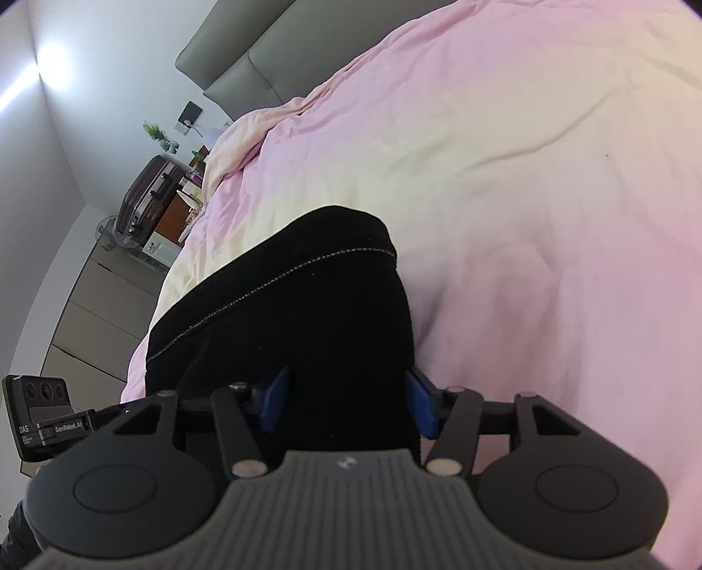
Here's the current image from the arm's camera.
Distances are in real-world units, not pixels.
**Question:** Straight-line distance, the spot at <290, 63> to the spot at <108, 281>?
**Answer:** about 2.61 m

**Question:** What's the distance from my viewpoint to the spot at <316, 70>?
**Answer:** about 0.79 m

**Question:** How far does the spot at <290, 63> lie from the point of view of this shot?
**Answer:** about 0.80 m

**Question:** How much distance separates the camera from the spot at <108, 281>?
**Answer:** about 2.39 m

**Question:** How far does the spot at <336, 316> lie from the point of view of this shot?
**Answer:** about 0.14 m

**Question:** Find the depth of the spot at <204, 99>.
**Answer:** about 1.24 m

